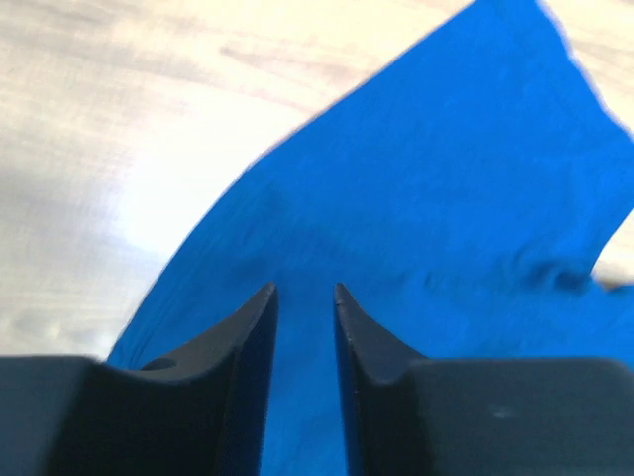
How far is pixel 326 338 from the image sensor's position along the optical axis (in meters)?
0.218

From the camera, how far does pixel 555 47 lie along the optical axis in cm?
23.7

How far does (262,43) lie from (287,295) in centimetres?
14.0

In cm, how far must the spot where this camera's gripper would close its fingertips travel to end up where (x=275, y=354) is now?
8.0

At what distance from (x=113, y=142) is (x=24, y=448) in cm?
20.5

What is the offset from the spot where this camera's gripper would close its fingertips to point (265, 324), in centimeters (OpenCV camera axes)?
(-1.0, 0.6, -3.4)

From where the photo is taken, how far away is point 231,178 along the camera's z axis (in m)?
0.212

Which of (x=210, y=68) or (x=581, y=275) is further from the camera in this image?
(x=581, y=275)

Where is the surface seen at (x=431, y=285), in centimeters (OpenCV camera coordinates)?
(6.6, 2.5, 22.8)

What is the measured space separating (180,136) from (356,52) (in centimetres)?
11.0

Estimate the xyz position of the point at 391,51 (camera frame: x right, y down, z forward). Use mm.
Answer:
(42, -112, 226)

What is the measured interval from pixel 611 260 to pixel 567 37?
0.146 m

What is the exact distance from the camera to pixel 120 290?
204mm

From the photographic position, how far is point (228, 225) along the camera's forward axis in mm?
210

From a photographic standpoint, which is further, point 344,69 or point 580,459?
point 344,69

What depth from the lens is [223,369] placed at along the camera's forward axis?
71 millimetres

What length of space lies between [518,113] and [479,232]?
0.077m

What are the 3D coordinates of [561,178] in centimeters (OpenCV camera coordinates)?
(15.2, -4.0, 24.1)

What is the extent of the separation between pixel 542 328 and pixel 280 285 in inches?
6.52

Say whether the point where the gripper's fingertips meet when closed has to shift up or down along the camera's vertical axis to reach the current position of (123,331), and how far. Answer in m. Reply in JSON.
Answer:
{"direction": "down", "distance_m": 0.028}

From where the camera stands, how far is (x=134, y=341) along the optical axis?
0.668ft

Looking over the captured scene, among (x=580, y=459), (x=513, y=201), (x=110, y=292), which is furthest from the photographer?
(x=513, y=201)

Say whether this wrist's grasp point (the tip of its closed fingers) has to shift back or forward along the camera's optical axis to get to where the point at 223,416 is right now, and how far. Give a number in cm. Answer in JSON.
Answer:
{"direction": "back", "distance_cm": 8.1}

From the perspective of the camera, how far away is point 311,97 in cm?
21.9

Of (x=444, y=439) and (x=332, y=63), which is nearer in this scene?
(x=444, y=439)

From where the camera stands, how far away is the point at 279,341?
8.43 inches

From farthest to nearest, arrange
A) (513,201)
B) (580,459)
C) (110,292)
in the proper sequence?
(513,201) > (110,292) > (580,459)
